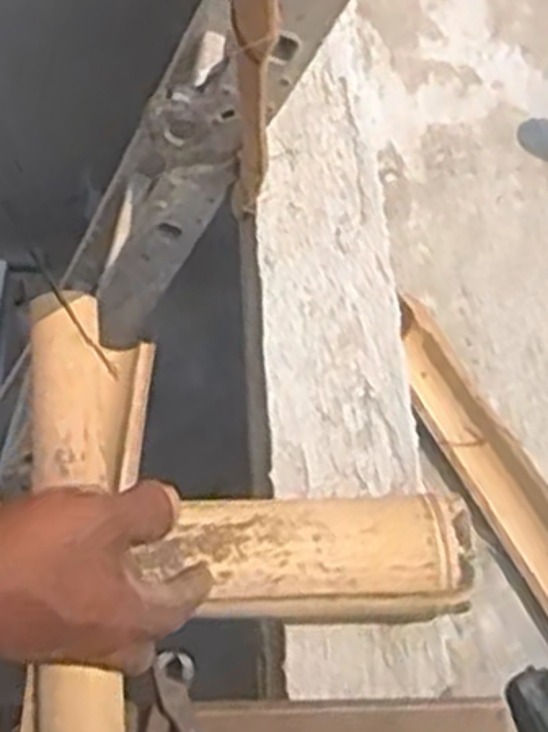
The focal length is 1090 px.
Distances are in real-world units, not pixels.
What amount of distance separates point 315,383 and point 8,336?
184.6 cm

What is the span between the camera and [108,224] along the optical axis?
1405mm

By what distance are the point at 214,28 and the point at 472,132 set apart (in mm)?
322

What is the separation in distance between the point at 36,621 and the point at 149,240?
2.289 ft

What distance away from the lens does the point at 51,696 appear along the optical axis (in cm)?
71.6

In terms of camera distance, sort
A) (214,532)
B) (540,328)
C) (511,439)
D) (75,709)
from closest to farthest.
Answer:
(75,709)
(214,532)
(511,439)
(540,328)

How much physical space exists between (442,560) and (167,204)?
0.424m

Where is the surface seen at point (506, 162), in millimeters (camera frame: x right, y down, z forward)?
(264, -232, 1243)

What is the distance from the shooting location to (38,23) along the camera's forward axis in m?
2.562

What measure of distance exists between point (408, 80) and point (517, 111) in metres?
0.133

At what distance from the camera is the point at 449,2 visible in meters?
1.392

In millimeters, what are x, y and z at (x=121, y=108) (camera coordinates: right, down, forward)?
(-374, -632, 2616)

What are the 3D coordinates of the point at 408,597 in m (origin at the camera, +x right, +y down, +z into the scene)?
(0.098, 0.168, 0.843)

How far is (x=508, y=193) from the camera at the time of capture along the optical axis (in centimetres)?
121.9

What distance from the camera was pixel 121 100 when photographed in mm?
2616

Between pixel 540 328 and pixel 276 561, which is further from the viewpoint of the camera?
pixel 540 328

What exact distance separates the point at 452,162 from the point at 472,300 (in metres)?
0.196

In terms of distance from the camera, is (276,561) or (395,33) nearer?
(276,561)

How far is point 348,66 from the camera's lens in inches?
47.88

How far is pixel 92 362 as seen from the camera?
0.833 meters

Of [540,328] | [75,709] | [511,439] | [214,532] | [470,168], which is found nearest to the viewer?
[75,709]

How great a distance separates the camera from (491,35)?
1.370 m

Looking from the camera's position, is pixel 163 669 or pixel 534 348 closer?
pixel 163 669
